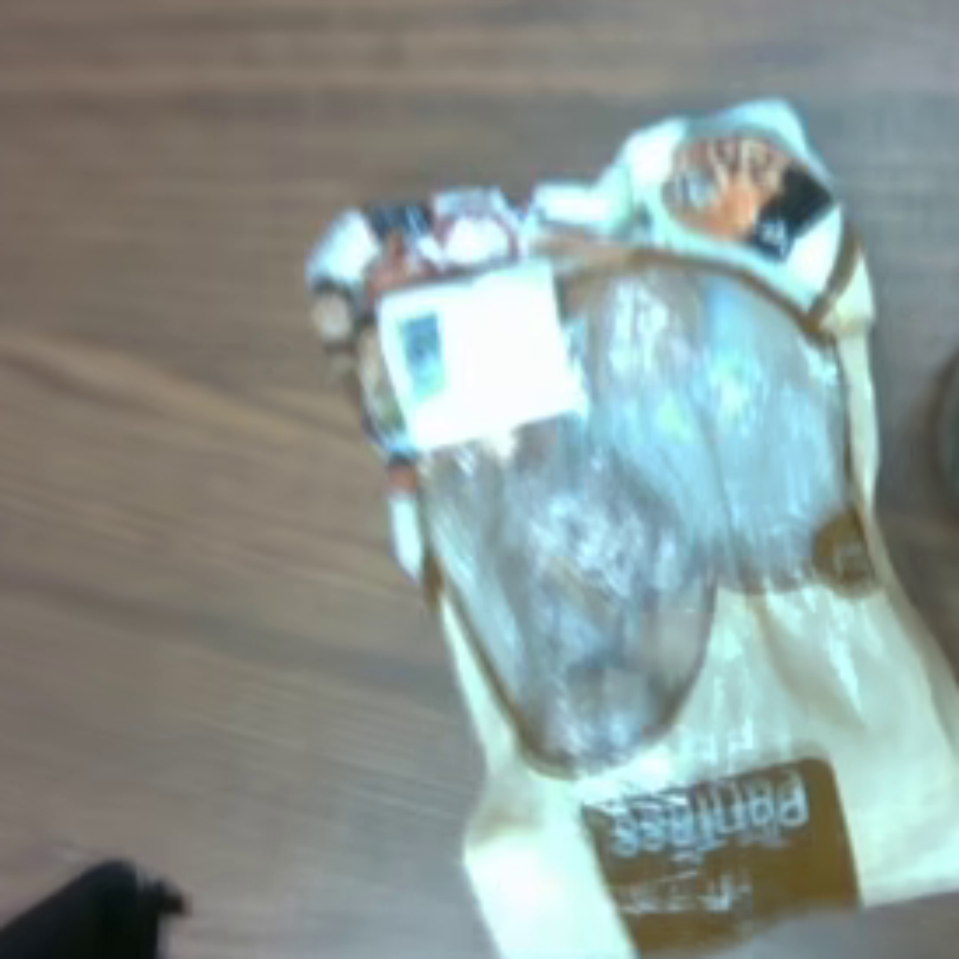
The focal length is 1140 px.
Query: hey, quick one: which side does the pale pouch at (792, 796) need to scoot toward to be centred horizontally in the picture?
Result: Left
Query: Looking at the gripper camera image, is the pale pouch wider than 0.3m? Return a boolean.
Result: False
